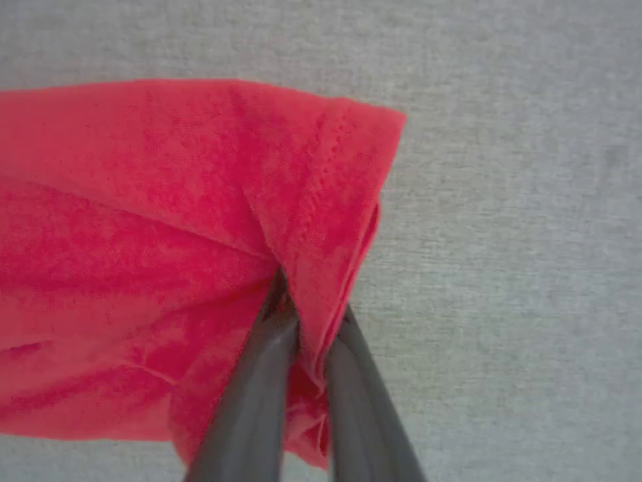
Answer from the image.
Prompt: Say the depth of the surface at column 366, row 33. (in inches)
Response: That's 3.9 inches.

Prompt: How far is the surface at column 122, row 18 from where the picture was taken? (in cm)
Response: The surface at column 122, row 18 sits about 9.2 centimetres away.

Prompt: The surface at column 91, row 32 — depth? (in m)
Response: 0.091 metres from the camera.

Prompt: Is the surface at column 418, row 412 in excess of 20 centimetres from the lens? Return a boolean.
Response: False

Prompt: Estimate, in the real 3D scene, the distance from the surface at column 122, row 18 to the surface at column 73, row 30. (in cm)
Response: That's roughly 1.6 centimetres.

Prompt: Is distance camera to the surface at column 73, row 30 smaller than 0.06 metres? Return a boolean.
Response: False

